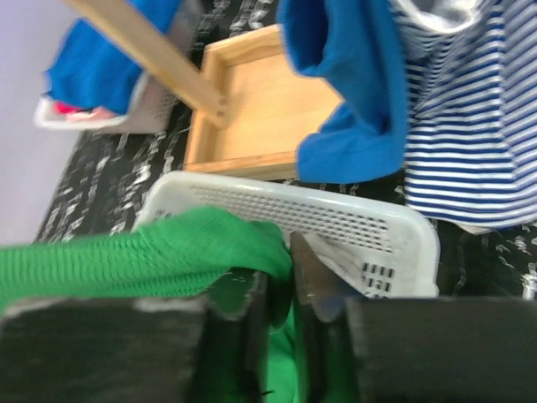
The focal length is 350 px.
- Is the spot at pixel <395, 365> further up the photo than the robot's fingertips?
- no
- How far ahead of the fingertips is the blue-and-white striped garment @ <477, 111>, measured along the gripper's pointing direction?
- around 17.9 cm
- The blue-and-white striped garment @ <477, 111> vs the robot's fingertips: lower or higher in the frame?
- higher
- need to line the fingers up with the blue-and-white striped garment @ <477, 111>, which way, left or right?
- right
